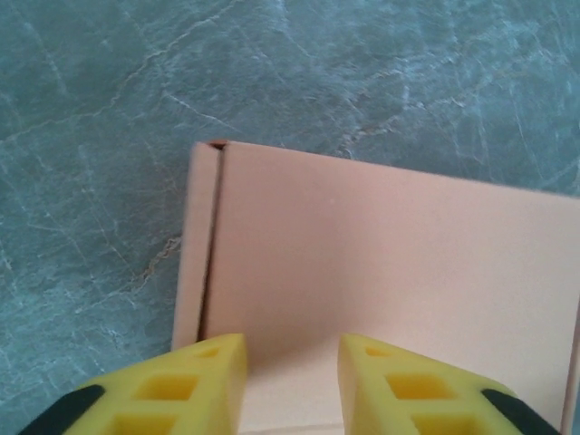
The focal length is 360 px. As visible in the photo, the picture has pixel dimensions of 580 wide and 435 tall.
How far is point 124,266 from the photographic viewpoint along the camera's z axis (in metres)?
0.121

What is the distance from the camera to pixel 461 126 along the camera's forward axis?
16.2 centimetres

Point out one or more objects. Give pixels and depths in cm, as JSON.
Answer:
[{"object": "main panel", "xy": [390, 263], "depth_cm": 12.5}]

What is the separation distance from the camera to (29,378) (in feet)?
0.375

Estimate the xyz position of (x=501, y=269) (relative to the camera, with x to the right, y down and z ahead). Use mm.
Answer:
(89, 21, 145)

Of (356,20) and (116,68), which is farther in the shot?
(356,20)

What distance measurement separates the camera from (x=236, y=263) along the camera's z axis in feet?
0.355

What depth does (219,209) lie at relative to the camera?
0.359ft

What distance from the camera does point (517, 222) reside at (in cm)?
14.8

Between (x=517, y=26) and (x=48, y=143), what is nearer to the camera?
(x=48, y=143)

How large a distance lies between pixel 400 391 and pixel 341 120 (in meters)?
0.102

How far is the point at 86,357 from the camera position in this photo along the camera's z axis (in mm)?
119

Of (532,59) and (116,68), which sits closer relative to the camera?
(116,68)

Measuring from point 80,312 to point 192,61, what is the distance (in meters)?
0.093

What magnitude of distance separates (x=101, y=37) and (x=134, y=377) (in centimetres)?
10.3

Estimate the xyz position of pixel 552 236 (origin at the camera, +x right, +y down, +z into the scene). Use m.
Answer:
(0.118, 0.008, 0.156)

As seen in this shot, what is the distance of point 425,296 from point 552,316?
0.073 meters

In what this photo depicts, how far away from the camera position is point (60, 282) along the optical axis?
115 mm
